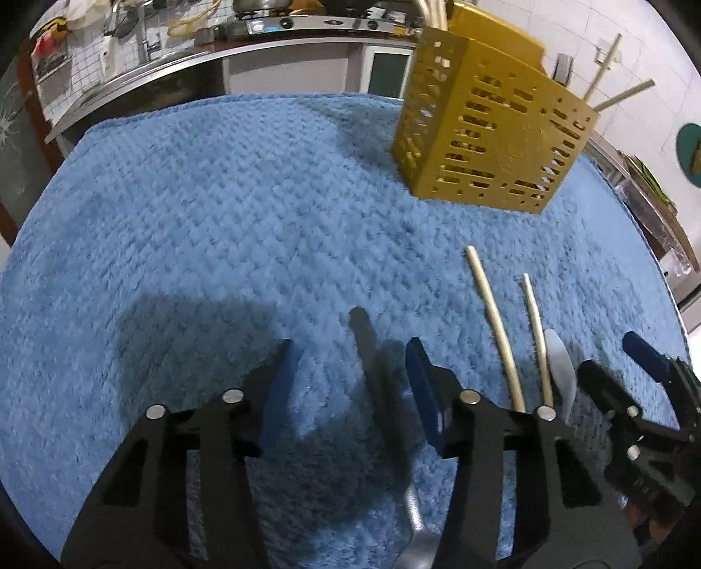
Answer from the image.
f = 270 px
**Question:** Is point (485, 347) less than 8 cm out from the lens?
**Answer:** no

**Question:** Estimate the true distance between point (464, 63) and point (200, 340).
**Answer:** about 21.0 cm

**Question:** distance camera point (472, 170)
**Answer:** about 17.9 cm

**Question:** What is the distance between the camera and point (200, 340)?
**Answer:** about 12.1 cm

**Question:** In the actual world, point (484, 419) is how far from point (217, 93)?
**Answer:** about 103.5 cm

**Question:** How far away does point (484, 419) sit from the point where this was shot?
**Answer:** about 6.5 cm

